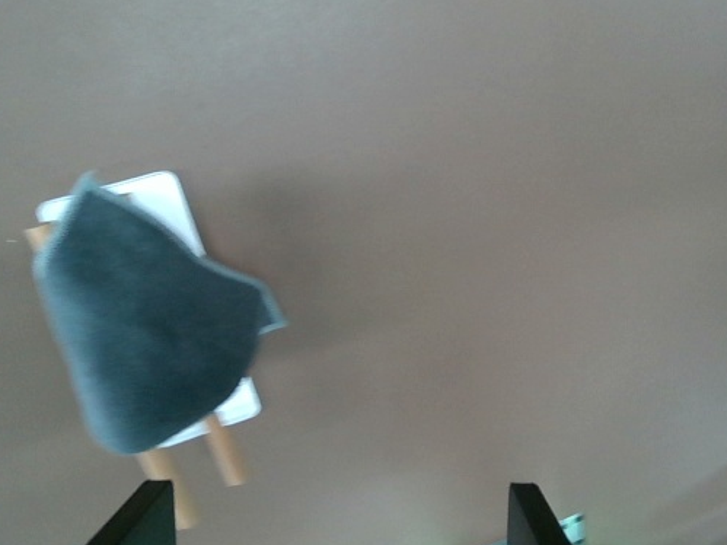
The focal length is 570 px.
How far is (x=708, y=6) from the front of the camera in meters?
0.54

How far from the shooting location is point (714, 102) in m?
0.57

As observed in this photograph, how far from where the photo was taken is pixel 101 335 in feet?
1.16

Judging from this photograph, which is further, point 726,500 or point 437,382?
point 726,500

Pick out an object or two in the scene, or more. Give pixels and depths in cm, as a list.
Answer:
- rods (228, 453): 43.9 cm
- towel (144, 337): 36.8 cm

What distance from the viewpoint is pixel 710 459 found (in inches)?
28.59

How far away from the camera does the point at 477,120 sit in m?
0.52

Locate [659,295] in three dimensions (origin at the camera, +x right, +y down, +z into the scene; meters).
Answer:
(0.335, 0.026, 0.626)

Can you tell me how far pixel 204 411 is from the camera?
1.317 ft

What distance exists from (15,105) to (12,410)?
0.25 metres

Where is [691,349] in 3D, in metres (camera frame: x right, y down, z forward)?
(0.393, 0.092, 0.661)

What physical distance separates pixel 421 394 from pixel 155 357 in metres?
0.30

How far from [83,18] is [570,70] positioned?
0.41 m

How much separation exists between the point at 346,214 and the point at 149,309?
0.20m

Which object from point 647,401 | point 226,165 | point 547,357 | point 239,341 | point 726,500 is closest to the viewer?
point 239,341

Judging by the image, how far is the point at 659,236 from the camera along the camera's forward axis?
602mm

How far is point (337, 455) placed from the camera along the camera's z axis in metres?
0.58

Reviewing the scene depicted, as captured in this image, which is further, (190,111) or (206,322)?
(190,111)
